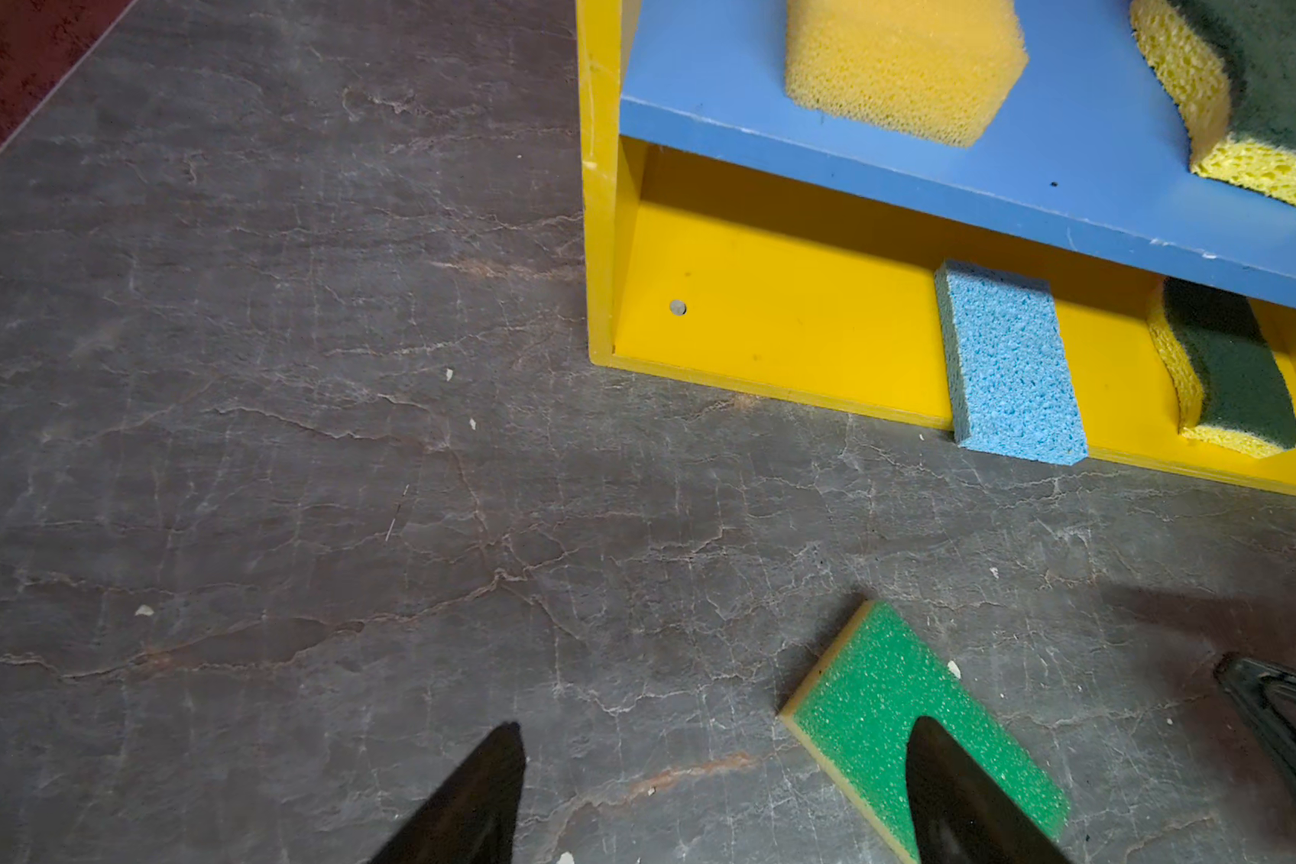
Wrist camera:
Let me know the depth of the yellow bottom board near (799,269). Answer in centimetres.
31.8 cm
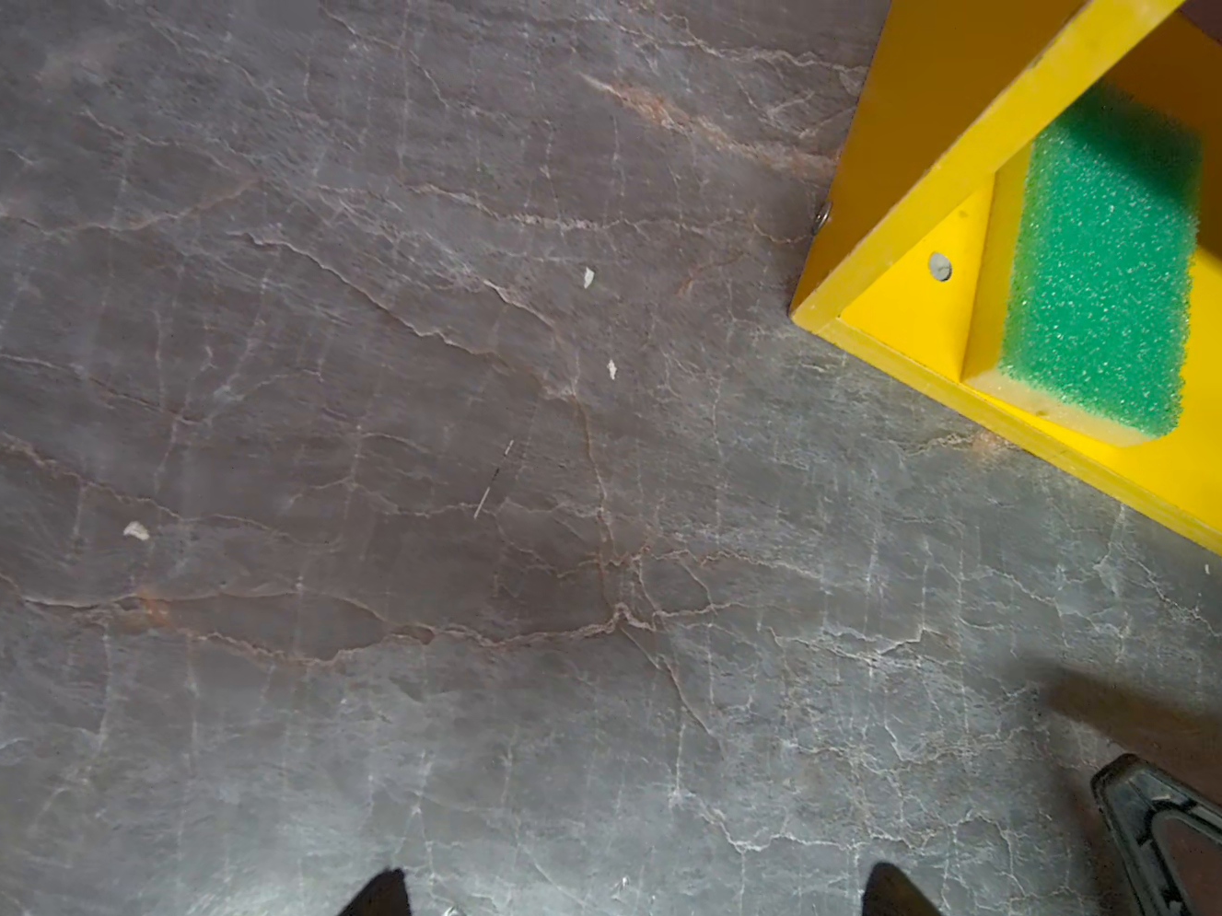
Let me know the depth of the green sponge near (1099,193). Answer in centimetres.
21.3 cm
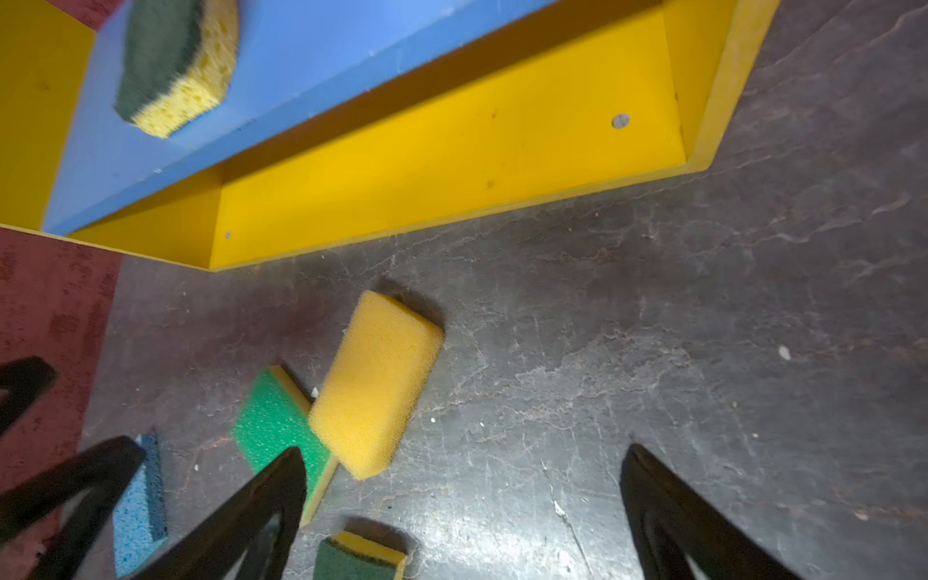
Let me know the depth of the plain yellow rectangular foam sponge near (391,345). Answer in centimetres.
23.5 cm
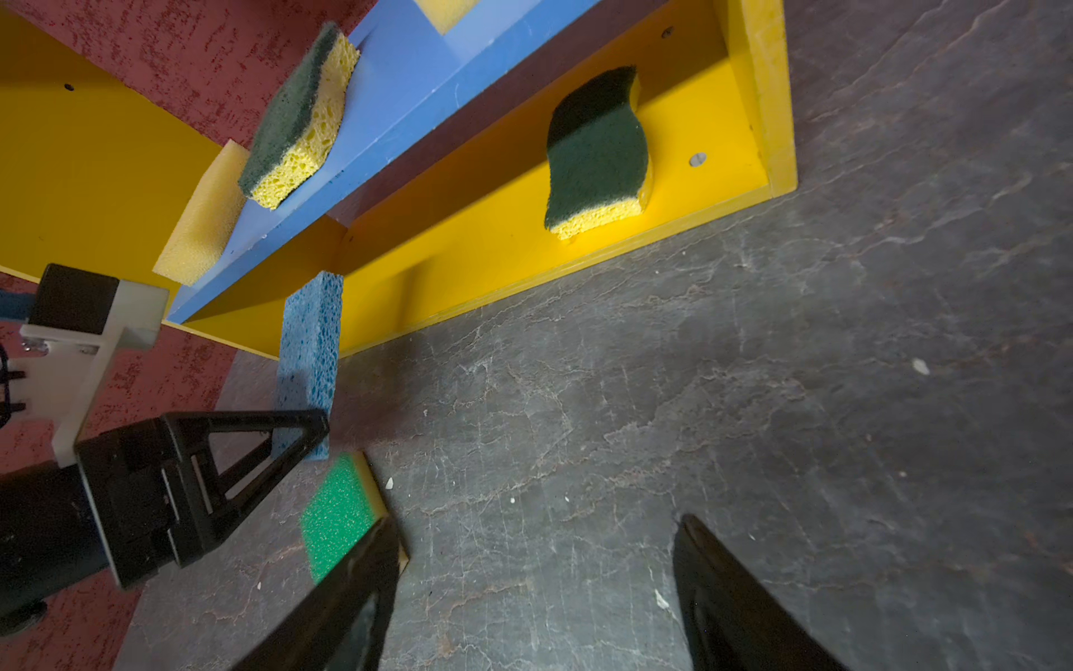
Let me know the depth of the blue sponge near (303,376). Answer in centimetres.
25.4 cm
